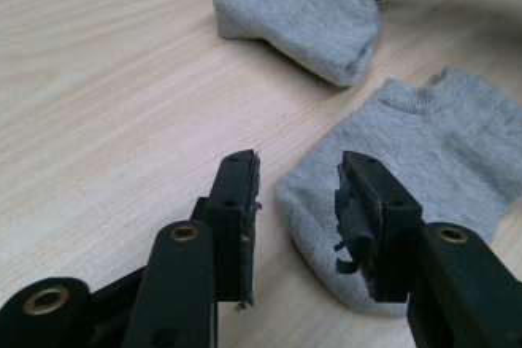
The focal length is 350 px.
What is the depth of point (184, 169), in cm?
14.4
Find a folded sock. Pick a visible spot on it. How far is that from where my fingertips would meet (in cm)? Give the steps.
Where the fingertips would meet: pixel (299, 186), depth ≈ 11.4 cm
Folded sock: pixel (307, 11), depth ≈ 18.4 cm
Ahead = object depth - fingertip depth = 18.4 - 11.4 = 7.0 cm
Right of the fingertips ≈ 1.0 cm
Down from the fingertips ≈ -8.9 cm
Straight-line distance = √(ahead² + right² + down²) = √(7.0² + 1.0² + (-8.9)²) = 11.4 cm
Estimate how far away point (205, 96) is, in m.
0.167
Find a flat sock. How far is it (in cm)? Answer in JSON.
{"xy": [443, 150], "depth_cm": 16.3}
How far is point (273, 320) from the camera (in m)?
0.118
